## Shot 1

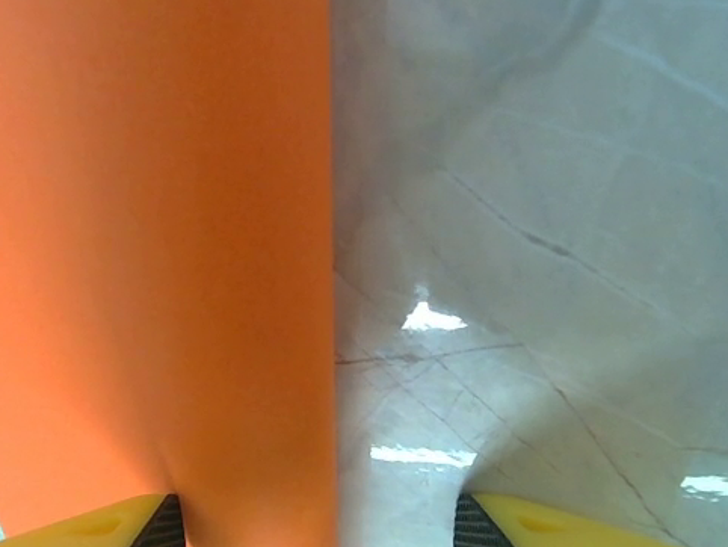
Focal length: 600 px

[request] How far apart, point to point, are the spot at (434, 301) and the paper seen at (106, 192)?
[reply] 0.044 m.
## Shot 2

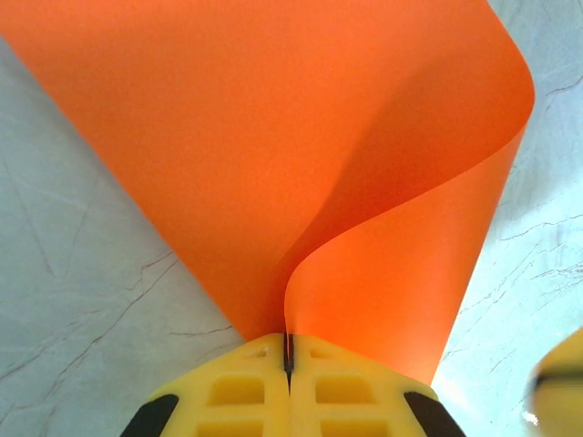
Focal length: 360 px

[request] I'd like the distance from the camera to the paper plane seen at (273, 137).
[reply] 0.078 m.
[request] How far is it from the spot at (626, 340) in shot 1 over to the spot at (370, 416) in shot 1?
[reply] 0.036 m.
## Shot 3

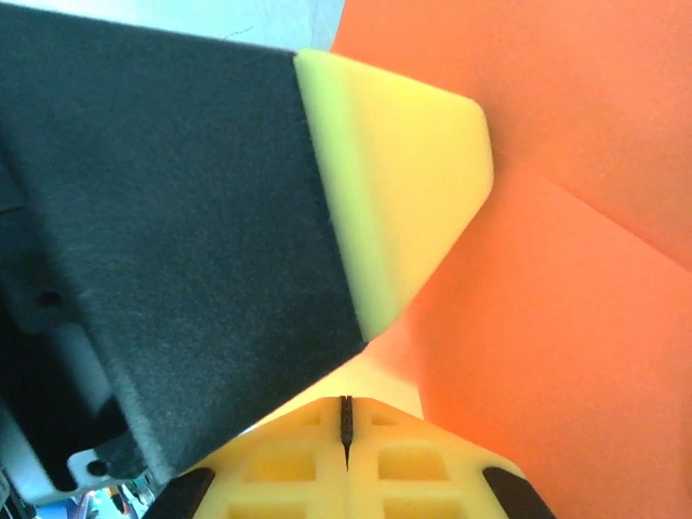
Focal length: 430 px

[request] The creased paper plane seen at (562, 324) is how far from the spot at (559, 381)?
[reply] 0.013 m.
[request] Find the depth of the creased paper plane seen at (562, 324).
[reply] 0.079 m.
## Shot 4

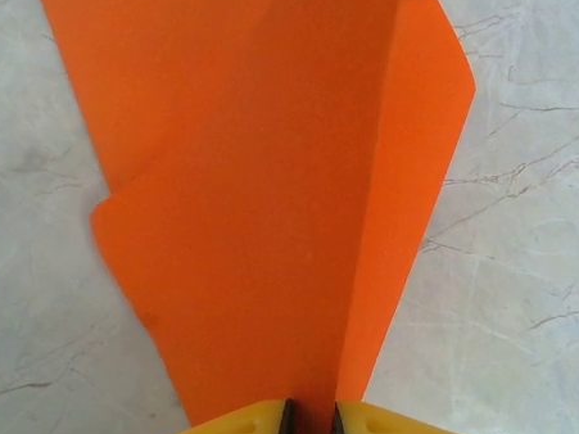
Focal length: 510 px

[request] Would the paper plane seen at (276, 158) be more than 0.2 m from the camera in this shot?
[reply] No.
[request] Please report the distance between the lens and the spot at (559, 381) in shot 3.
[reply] 0.083 m.
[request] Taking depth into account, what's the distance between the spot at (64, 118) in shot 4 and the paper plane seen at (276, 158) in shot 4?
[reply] 0.049 m.
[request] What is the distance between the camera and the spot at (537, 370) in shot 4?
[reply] 0.126 m.
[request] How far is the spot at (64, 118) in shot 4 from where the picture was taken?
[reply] 0.117 m.
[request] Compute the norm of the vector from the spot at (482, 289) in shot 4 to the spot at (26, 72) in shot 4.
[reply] 0.122 m.
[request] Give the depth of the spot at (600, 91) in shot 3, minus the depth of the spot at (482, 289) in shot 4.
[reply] -0.065 m.
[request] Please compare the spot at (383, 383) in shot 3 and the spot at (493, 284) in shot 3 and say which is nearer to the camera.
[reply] The spot at (493, 284) in shot 3.
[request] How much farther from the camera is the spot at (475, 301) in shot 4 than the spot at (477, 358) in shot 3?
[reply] 0.032 m.
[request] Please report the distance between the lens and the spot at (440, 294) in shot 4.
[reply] 0.125 m.
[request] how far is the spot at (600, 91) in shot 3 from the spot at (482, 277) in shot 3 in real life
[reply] 0.038 m.
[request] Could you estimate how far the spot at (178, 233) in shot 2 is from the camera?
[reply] 0.073 m.
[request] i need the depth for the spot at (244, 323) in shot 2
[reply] 0.086 m.
